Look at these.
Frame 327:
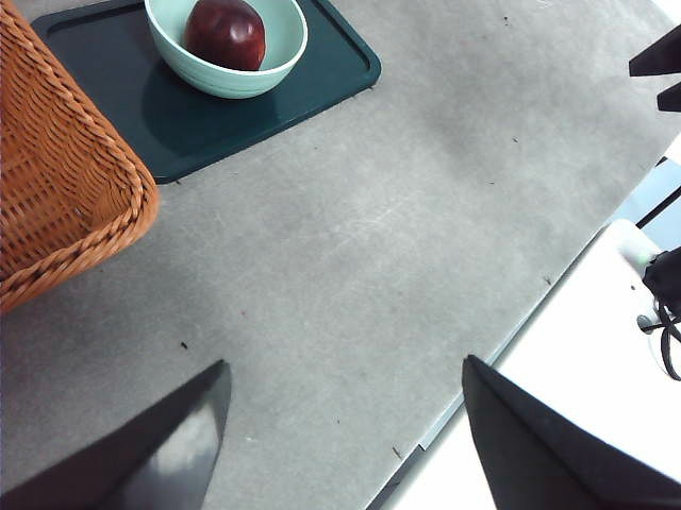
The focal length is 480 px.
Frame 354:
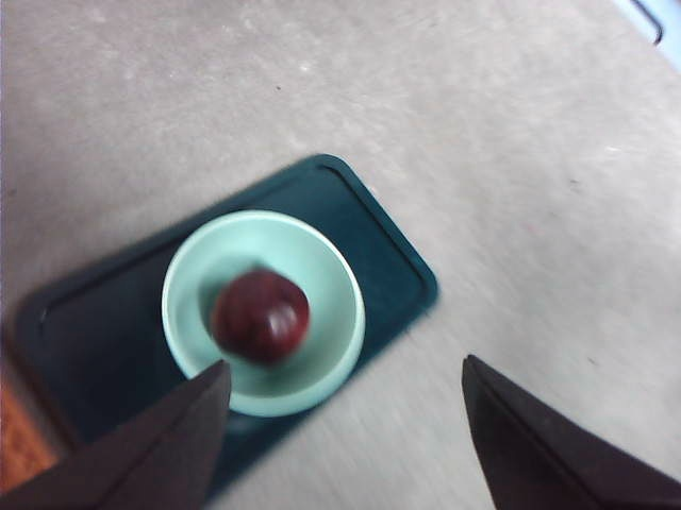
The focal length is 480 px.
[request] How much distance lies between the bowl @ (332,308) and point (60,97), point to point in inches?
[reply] 10.1
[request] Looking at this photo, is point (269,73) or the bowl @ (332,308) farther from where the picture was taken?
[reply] point (269,73)
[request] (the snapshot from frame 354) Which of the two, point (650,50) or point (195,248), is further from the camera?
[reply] point (650,50)
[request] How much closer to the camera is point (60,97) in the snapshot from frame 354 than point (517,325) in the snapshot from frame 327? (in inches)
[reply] 2.2
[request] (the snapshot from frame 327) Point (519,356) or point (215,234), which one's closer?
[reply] point (215,234)
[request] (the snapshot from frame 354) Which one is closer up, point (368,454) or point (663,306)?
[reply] point (368,454)
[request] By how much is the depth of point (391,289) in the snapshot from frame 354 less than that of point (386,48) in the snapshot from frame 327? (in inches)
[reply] 4.3
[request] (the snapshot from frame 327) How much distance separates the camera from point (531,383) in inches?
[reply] 15.5
